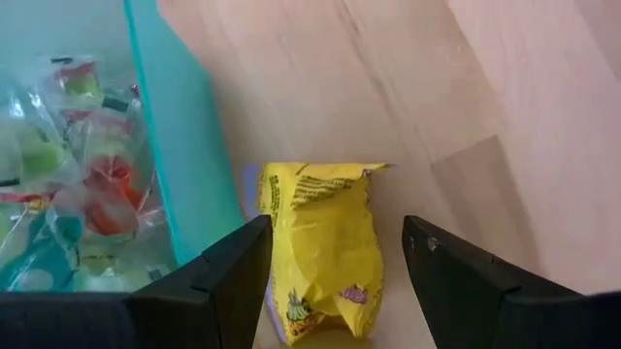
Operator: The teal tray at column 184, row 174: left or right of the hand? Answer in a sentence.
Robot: With the gripper as reference, the teal tray at column 184, row 174 sits to the left.
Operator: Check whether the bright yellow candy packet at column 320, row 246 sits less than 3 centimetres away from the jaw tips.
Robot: Yes.
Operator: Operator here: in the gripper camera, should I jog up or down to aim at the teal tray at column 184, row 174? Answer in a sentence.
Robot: In the wrist camera image, pointing straight at the teal tray at column 184, row 174 requires the gripper to move up.
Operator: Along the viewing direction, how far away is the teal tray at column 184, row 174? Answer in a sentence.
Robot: Seen from the camera, the teal tray at column 184, row 174 lies at a depth of 10.3 centimetres.
